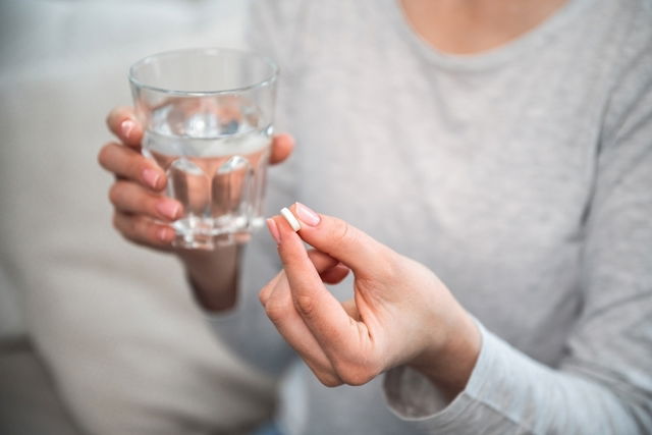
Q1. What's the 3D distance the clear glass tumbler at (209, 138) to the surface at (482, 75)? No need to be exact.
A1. approximately 0.22 metres

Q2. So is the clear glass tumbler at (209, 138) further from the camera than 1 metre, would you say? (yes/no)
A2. no

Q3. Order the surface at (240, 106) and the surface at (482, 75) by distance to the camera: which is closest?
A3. the surface at (240, 106)

